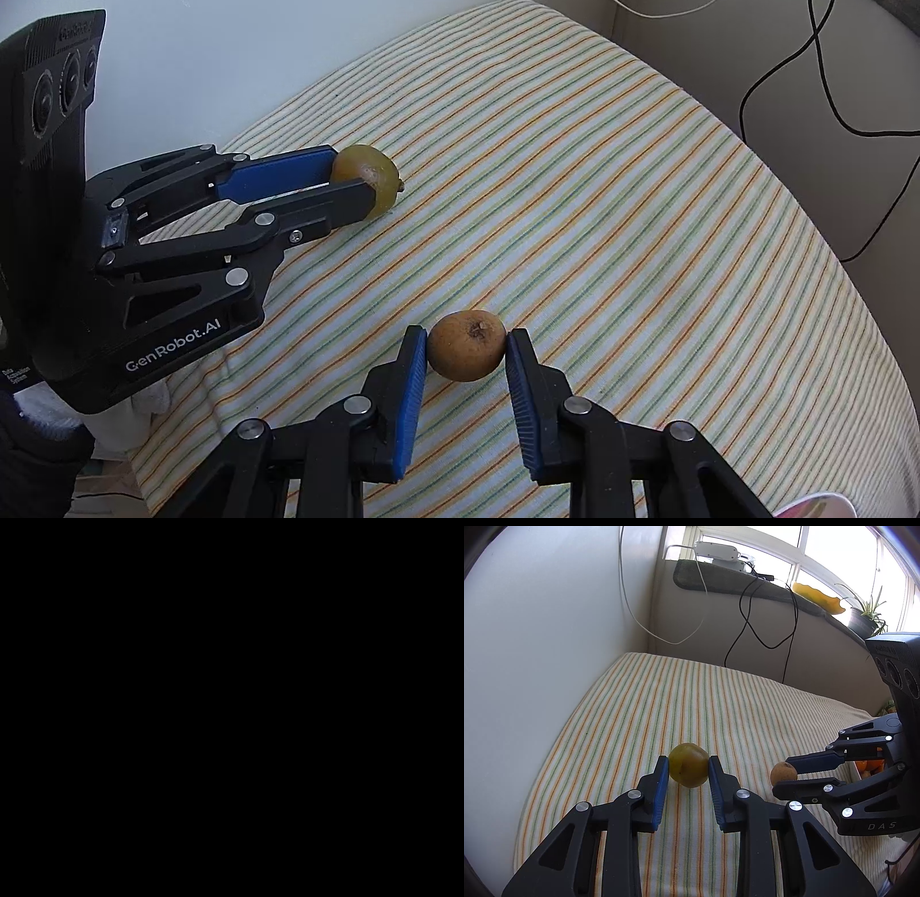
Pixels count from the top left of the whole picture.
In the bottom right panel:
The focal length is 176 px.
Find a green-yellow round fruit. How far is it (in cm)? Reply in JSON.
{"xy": [688, 764], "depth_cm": 11.5}
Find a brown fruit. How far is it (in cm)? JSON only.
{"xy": [782, 772], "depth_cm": 12.8}
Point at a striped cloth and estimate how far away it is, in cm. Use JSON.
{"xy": [663, 703], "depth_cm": 20.4}
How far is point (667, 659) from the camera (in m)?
0.28
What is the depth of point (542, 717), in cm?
11.9
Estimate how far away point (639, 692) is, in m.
0.21
